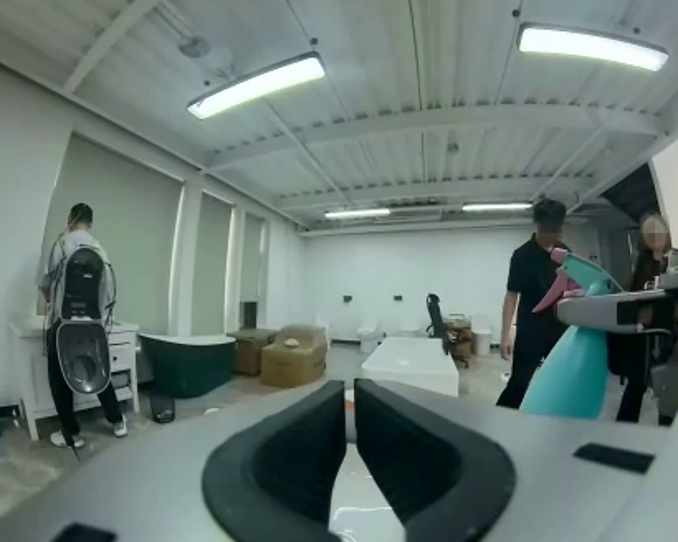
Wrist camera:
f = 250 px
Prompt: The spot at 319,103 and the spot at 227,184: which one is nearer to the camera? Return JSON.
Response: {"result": "spot at 319,103"}

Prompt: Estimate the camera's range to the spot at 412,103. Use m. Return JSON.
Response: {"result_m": 1.95}

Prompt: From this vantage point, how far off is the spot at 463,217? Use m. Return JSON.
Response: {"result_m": 4.30}

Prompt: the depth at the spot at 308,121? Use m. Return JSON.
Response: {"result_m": 2.29}

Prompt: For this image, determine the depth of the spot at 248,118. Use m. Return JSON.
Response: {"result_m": 2.18}

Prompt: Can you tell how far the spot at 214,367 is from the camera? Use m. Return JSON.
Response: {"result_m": 2.54}

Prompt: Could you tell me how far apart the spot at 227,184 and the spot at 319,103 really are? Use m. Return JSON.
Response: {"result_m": 2.16}

